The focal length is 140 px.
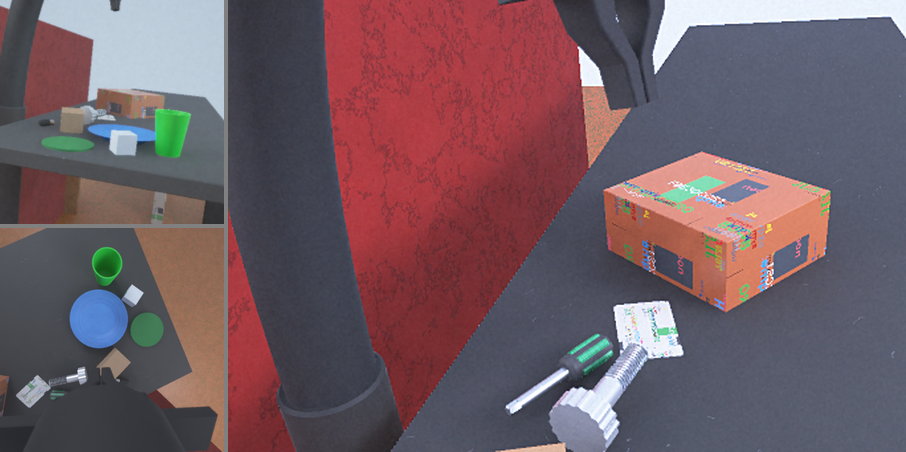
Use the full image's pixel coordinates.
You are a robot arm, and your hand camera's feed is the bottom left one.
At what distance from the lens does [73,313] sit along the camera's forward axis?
36.2 cm

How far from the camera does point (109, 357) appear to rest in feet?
1.178

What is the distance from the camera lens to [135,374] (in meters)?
0.414

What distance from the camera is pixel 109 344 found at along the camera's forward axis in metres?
0.380

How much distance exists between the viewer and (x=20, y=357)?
1.199ft

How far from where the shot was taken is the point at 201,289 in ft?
4.707

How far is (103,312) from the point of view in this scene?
383 mm

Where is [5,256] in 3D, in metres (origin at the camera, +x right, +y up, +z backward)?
(-0.280, 0.220, -0.341)

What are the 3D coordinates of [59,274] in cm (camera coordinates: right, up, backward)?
(-14.4, 17.9, -36.3)

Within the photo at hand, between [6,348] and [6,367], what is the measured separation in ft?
0.177

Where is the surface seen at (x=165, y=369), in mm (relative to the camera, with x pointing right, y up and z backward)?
(164, -89, -426)

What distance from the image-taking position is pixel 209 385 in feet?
5.021

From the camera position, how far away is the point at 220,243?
4.671 feet

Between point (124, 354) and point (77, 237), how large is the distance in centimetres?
34.9

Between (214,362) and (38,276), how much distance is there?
178.6 centimetres

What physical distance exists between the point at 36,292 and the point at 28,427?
385 millimetres

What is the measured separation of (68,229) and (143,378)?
0.470m
